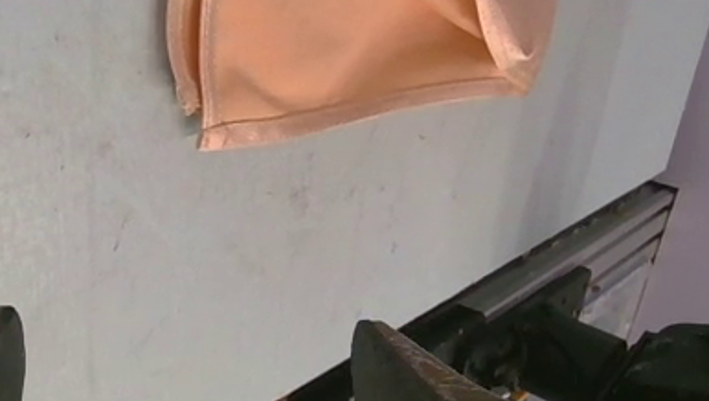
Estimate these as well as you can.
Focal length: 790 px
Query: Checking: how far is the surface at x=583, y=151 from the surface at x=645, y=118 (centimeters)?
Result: ~11.7 cm
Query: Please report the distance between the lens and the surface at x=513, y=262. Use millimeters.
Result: About 582 mm.
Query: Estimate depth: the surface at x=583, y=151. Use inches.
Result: About 23.9 in from the camera.
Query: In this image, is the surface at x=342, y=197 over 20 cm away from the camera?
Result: yes
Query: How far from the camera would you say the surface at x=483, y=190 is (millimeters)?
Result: The camera is 491 mm from the surface at x=483, y=190.
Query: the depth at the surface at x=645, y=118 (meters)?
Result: Roughly 0.697 m.
